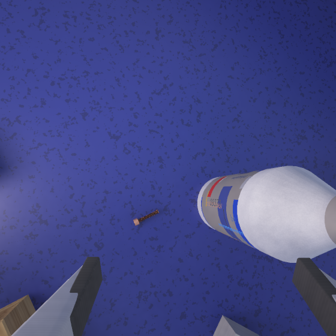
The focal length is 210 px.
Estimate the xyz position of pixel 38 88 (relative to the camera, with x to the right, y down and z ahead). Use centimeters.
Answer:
(-15.2, -9.2, 25.1)

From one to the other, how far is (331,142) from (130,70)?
0.296 m

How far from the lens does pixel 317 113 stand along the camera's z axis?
0.309 meters

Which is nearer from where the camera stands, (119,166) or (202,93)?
(119,166)

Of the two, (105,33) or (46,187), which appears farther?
(105,33)

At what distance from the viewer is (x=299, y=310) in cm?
27.4

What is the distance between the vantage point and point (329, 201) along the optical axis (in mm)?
116

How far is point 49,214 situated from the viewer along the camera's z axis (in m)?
0.239

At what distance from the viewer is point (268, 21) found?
31.2cm

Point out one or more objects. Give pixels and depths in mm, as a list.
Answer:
- bottle (273, 211): 135 mm
- bolt (143, 218): 249 mm

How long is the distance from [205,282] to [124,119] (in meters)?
0.221

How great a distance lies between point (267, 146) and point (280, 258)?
0.181 metres

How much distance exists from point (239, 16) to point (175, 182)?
0.836 feet

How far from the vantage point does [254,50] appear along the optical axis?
303 mm

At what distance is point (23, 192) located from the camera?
0.237 metres

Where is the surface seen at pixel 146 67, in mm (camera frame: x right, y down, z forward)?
(-27, -128, 275)

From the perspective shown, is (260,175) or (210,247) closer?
(260,175)

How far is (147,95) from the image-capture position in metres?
0.271
